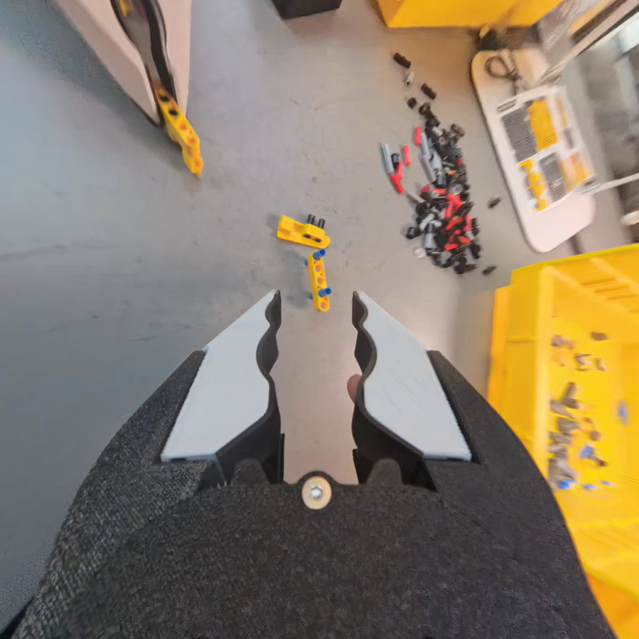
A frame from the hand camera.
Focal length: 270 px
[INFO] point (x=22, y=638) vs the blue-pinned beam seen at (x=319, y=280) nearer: Point (x=22, y=638)
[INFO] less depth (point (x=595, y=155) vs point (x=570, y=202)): Point (x=570, y=202)
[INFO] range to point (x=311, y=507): 51 millimetres
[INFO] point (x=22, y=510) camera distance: 120 millimetres
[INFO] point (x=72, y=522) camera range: 52 millimetres
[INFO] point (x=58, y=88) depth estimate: 133 millimetres
